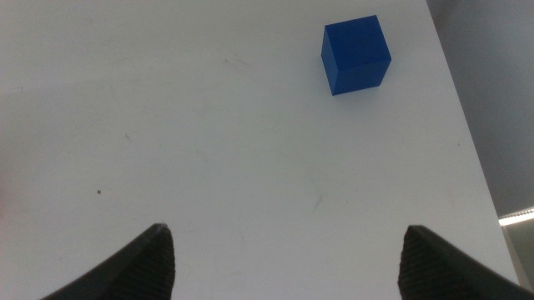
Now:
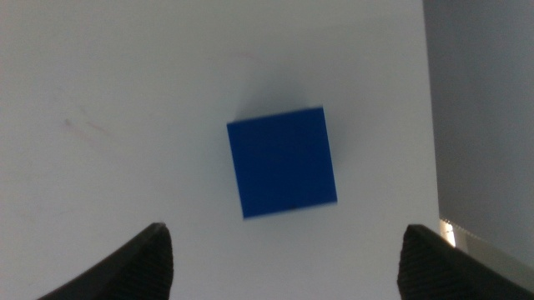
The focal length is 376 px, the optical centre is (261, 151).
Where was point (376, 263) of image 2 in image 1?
[421, 132]
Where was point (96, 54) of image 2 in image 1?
[243, 27]
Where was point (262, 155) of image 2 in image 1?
[345, 38]
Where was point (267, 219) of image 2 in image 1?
[345, 108]
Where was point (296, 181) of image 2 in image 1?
[366, 49]
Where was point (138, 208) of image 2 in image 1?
[264, 105]
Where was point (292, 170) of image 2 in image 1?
[363, 44]
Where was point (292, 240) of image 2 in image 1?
[363, 120]
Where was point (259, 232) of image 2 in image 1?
[340, 117]
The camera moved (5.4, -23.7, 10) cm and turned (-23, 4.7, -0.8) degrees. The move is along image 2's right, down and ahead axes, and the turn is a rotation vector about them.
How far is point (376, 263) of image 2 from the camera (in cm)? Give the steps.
Match in image 1: (421, 132)
Lens distortion: small
Corrected for the turn = (421, 132) rotated by (23, -4.7, 0.8) degrees = (402, -26)
Disparity in y = -26 - 263 = -289 px
Pixels from centre = -26 - 151 = -177 px
Depth = (focal length × move down - pixels from centre × move ahead) / disparity = (376 × (-23.7) - (-177) × 10) / (-289) = (-8911.2 - (-1770)) / (-289) = -7141.2 / (-289) = 24.7 cm
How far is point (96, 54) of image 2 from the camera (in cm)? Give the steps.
Match in image 1: (243, 27)
Lens distortion: small
Corrected for the turn = (243, 27) rotated by (23, -4.7, 0.8) degrees = (206, -182)
Disparity in y = -182 - 54 = -236 px
Pixels from centre = -182 - 151 = -333 px
Depth = (focal length × move down - pixels from centre × move ahead) / disparity = (376 × (-23.7) - (-333) × 10) / (-236) = (-8911.2 - (-3330)) / (-236) = -5581.2 / (-236) = 23.6 cm
